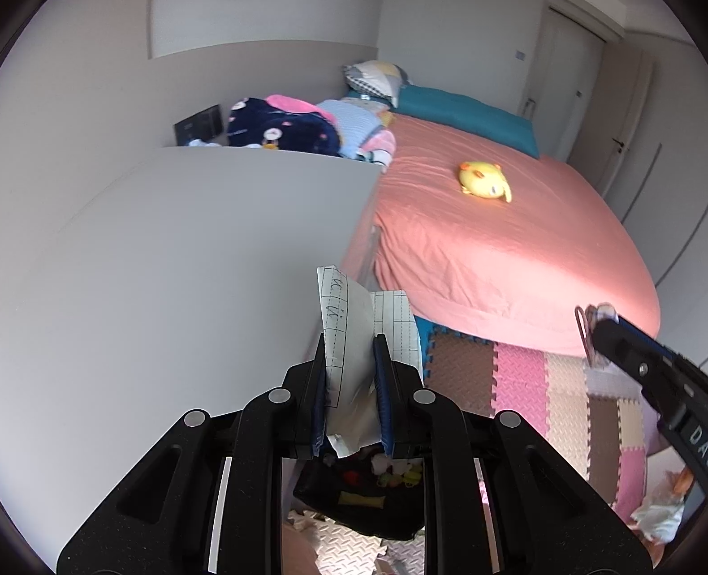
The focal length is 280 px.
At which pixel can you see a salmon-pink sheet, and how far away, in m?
(496, 248), 0.779 m

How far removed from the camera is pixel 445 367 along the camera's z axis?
0.995m

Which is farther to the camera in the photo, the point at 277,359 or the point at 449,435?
the point at 277,359

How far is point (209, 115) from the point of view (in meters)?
0.546

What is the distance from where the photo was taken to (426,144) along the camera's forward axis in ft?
4.021

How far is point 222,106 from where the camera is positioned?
22.98 inches

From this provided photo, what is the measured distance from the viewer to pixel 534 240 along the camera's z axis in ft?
2.648

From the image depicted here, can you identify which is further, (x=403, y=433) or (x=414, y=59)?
(x=414, y=59)

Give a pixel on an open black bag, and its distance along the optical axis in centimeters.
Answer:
(358,502), 64.1 centimeters

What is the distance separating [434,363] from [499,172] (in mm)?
788

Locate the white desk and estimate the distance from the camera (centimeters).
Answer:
(183, 274), 23.3 centimeters

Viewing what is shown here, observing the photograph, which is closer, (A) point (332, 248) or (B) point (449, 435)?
(B) point (449, 435)

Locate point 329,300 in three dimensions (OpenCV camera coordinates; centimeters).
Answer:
(-1.0, 0.5, 11.3)

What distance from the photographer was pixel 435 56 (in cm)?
192.2

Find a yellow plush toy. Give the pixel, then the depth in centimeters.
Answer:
(484, 182), 88.9 centimeters

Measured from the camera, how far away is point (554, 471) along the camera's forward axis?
0.043m

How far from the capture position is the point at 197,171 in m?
0.367

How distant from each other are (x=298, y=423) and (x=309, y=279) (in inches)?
7.07

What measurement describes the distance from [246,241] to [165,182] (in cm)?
24.1

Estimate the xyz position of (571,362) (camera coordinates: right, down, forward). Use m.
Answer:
(1.071, 0.374, 1.015)

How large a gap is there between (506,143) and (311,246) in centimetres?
190.5
